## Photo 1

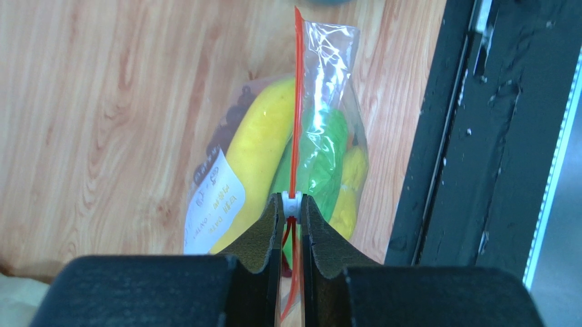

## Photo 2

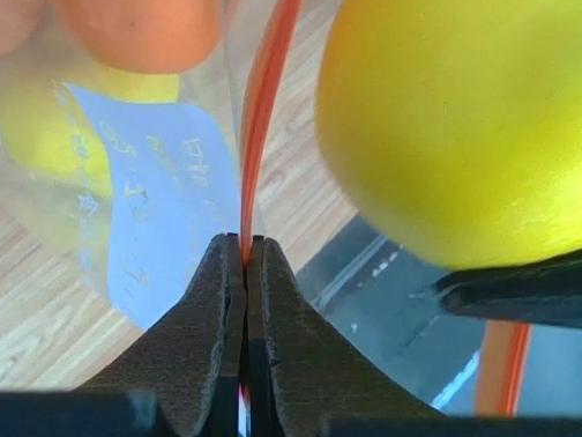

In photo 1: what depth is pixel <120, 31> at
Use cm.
36.4 cm
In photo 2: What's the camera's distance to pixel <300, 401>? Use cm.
7.5 cm
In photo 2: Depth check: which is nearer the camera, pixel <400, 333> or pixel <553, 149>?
Pixel <553, 149>
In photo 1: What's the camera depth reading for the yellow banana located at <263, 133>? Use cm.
19.3 cm
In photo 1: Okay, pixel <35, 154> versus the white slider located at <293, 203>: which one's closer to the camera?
The white slider located at <293, 203>
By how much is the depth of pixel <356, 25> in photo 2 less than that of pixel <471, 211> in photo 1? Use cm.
22.8 cm
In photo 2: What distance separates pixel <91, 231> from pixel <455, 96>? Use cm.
27.0 cm
